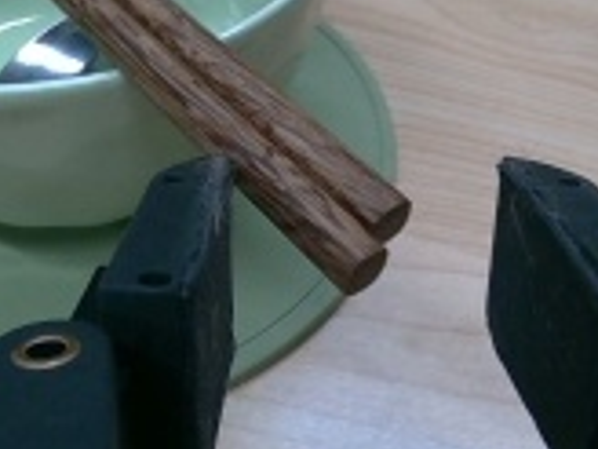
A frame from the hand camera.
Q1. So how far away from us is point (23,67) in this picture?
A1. Roughly 0.176 m from the viewpoint.

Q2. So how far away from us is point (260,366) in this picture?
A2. Roughly 0.167 m from the viewpoint.

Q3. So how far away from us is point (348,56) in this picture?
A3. Roughly 0.226 m from the viewpoint.

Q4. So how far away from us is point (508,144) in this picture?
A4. Roughly 0.214 m from the viewpoint.

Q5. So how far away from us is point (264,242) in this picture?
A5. Roughly 0.184 m from the viewpoint.

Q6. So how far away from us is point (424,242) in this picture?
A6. Roughly 0.191 m from the viewpoint.

